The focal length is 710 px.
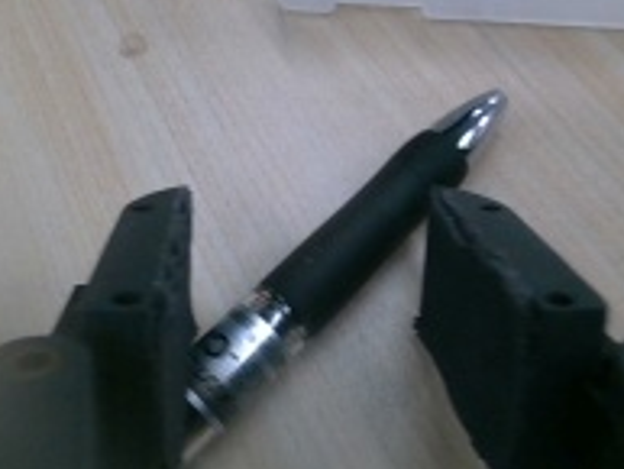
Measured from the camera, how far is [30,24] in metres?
0.142

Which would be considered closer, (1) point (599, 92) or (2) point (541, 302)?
(2) point (541, 302)

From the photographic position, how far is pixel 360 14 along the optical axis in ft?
0.467

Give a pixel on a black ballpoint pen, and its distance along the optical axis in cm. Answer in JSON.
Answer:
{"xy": [341, 253], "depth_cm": 10.8}

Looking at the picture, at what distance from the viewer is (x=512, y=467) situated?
0.244ft

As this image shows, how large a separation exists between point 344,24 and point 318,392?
0.243ft

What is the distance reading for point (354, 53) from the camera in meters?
0.138

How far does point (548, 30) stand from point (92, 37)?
0.091 meters

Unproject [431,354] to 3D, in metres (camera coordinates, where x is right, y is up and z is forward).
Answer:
(0.018, -0.018, 0.109)

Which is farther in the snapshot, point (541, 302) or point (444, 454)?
point (444, 454)

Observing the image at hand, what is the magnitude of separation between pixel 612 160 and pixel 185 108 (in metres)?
0.077

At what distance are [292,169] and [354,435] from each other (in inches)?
1.84

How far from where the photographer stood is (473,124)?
123 millimetres

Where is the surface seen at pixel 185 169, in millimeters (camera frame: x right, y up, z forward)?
(-23, 12, 126)

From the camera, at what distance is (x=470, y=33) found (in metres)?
0.140

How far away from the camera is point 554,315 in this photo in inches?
2.69

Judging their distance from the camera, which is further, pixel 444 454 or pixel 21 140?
pixel 21 140

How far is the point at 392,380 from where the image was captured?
0.110m
